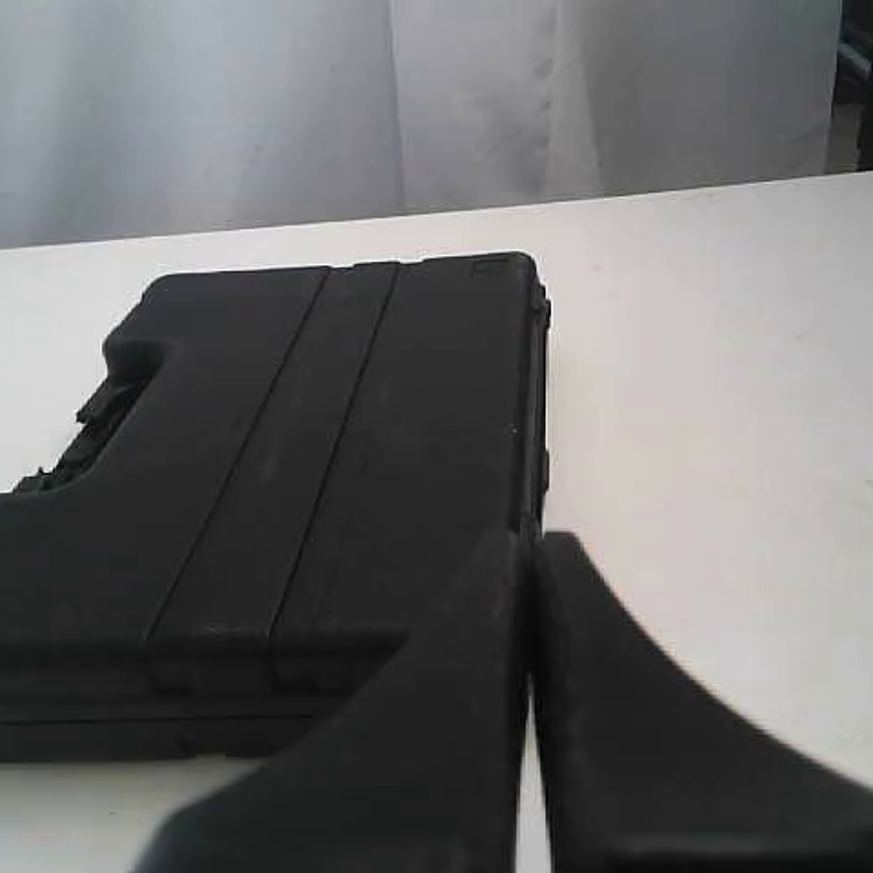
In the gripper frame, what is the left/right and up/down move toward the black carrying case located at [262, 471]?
96 mm left, then 73 mm down
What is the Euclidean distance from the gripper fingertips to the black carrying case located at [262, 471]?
Around 247 mm
